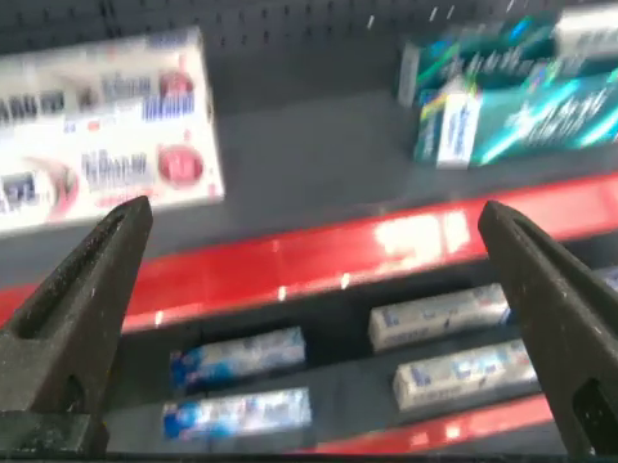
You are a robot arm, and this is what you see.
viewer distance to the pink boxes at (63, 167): 25.1 cm
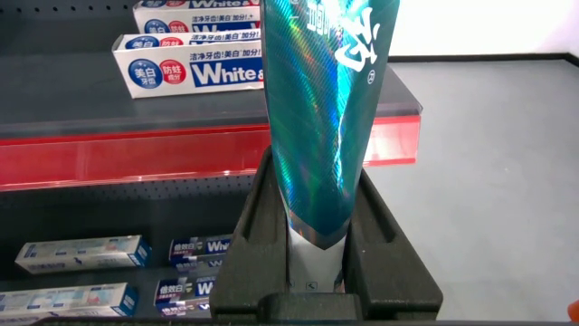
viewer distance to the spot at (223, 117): 23.3 cm
